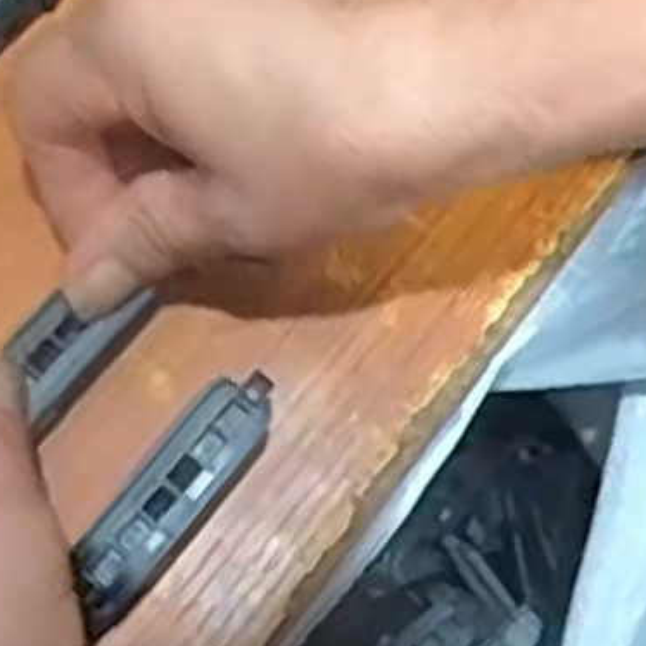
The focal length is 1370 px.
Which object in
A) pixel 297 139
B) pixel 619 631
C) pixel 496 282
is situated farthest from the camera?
pixel 619 631

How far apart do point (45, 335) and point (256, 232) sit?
0.068 m

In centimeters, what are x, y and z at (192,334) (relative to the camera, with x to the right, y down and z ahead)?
(-3.4, 0.3, 35.7)

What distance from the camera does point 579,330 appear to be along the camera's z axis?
442 millimetres

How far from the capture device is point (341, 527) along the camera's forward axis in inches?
13.64

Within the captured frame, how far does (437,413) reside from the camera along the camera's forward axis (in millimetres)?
354

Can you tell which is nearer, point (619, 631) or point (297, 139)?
point (297, 139)

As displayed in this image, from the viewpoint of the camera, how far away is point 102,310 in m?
0.336

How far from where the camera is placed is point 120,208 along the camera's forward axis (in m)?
0.331

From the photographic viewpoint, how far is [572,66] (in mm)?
279

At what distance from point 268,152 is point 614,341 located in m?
0.183

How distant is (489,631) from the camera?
1.589 feet

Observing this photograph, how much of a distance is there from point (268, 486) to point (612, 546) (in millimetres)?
127

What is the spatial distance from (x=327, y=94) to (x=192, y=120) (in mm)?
31

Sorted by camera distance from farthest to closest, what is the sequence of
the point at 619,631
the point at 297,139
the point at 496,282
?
the point at 619,631 → the point at 496,282 → the point at 297,139

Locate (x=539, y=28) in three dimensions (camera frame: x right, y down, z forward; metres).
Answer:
(0.043, -0.058, 0.279)

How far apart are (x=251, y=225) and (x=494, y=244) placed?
8.9cm

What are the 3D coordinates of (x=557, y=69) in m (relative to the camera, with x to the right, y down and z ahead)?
(0.047, -0.050, 0.279)

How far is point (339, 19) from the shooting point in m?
0.290

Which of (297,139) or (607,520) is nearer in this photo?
(297,139)

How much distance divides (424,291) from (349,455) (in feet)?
0.156

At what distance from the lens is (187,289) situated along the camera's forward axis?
14.10 inches
